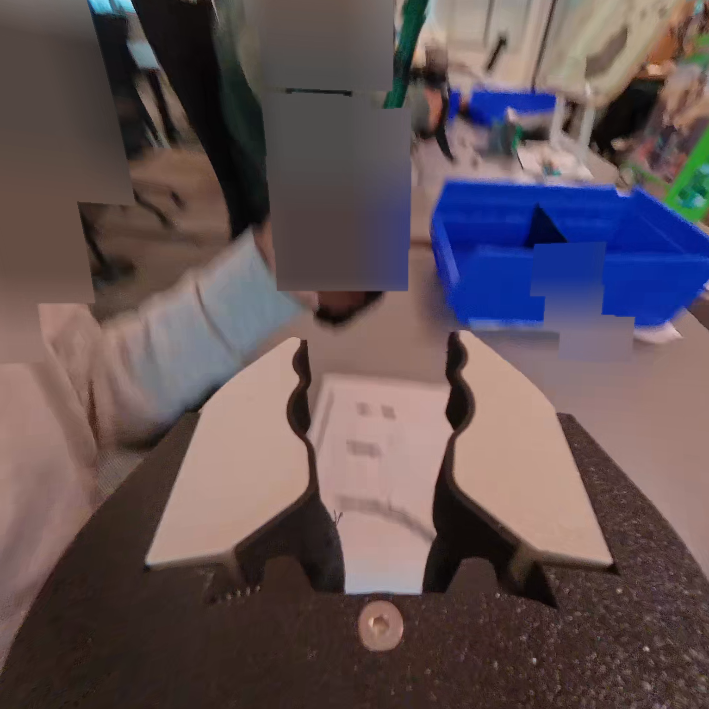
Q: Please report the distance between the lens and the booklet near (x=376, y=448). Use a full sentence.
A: Looking through the camera, the booklet near (x=376, y=448) is about 311 mm away.
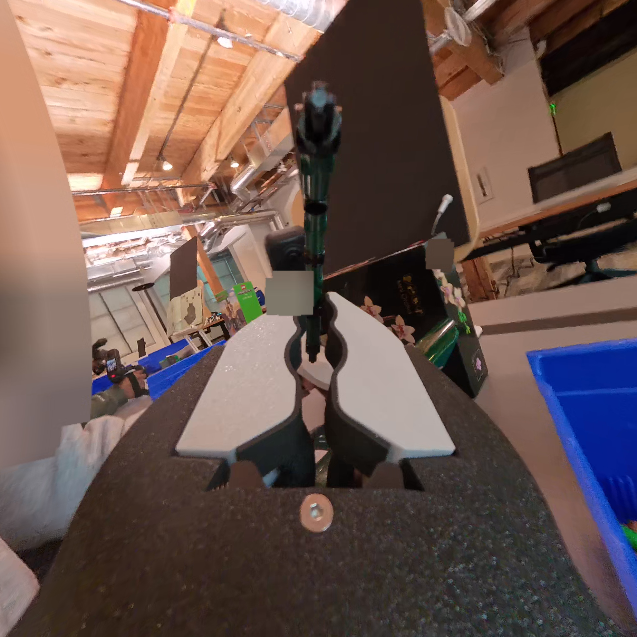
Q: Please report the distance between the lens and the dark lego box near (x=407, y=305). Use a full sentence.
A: Looking through the camera, the dark lego box near (x=407, y=305) is about 330 mm away.
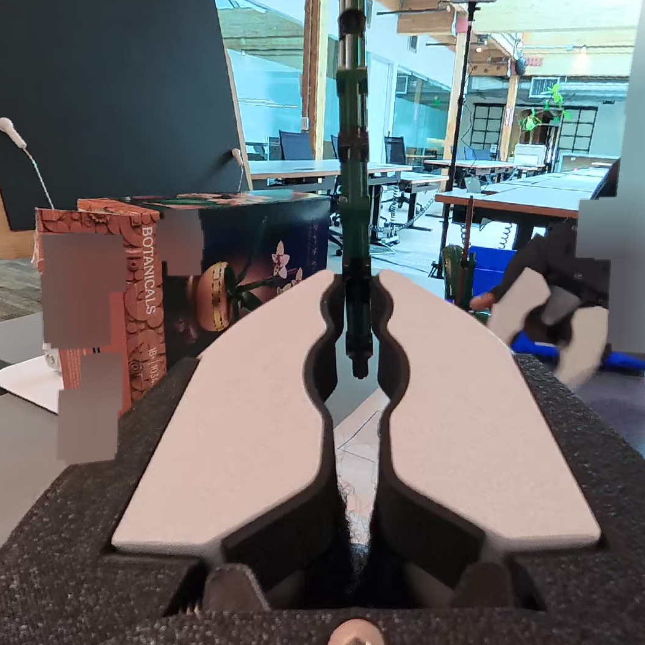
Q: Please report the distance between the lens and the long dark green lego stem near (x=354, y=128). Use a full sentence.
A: Looking through the camera, the long dark green lego stem near (x=354, y=128) is about 122 mm away.
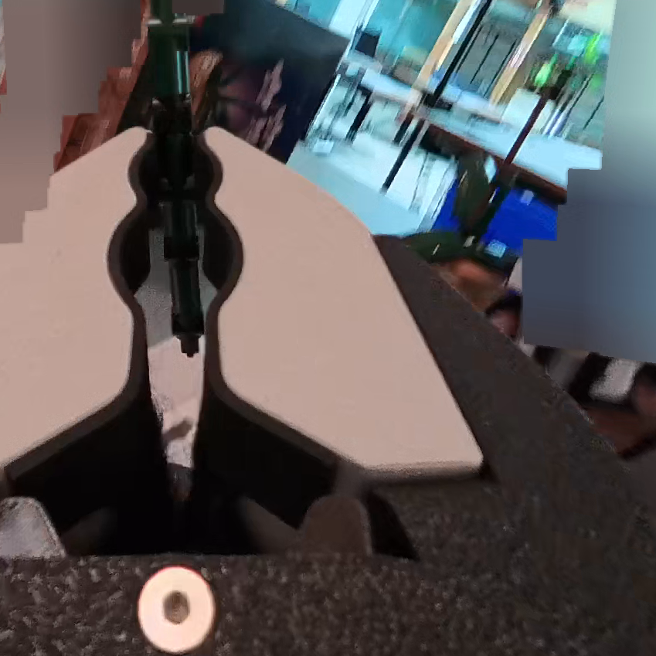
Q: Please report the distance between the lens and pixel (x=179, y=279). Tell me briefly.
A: Looking through the camera, pixel (x=179, y=279) is about 135 mm away.
